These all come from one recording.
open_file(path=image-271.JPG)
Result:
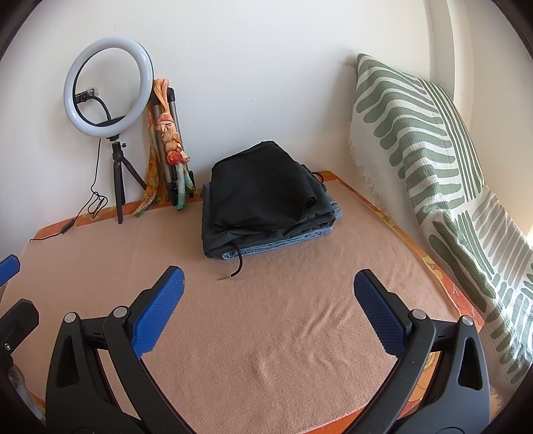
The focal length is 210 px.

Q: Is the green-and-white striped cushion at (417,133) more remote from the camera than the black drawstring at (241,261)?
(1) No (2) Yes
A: 2
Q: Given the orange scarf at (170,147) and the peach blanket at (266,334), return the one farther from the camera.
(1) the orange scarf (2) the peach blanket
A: 1
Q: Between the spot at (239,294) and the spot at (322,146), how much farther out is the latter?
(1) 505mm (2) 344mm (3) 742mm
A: 2
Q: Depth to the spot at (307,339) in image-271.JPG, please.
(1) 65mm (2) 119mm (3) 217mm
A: 3
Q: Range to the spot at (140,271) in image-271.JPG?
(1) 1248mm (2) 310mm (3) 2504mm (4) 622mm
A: 2
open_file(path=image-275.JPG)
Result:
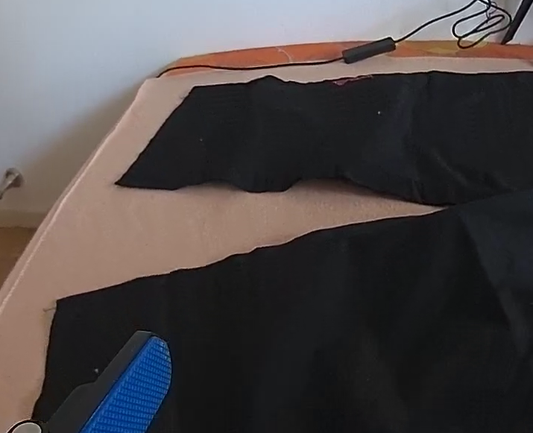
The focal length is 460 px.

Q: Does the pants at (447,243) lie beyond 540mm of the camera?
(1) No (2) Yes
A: 1
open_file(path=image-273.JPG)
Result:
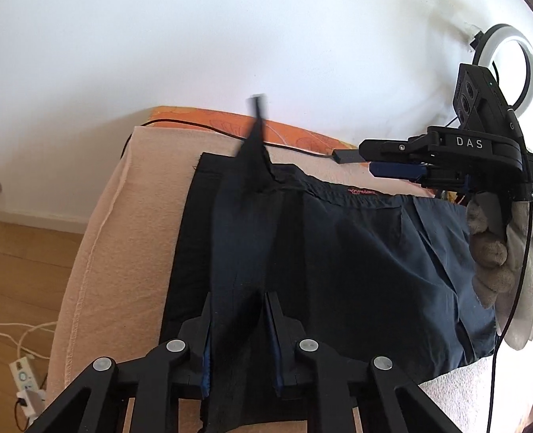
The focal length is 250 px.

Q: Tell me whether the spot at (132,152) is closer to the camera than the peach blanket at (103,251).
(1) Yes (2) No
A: 2
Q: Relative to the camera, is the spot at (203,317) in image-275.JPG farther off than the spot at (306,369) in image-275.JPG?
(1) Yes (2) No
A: 1
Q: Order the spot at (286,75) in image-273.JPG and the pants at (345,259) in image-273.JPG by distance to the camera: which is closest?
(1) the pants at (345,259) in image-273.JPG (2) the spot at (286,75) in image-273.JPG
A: 1
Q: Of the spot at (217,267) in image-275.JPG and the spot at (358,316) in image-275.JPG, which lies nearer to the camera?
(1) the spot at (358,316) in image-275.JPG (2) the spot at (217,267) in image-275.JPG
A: 1
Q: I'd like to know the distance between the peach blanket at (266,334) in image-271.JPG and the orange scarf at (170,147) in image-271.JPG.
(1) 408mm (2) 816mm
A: 1
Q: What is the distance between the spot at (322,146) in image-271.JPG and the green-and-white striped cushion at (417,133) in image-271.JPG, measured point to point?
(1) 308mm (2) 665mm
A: 1
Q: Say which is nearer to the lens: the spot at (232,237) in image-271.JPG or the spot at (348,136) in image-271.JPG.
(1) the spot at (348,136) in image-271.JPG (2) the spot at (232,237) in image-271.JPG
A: 2
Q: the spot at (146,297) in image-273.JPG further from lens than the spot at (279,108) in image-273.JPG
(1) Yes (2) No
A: 2
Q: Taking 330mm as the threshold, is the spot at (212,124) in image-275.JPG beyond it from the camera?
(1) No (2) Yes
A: 2
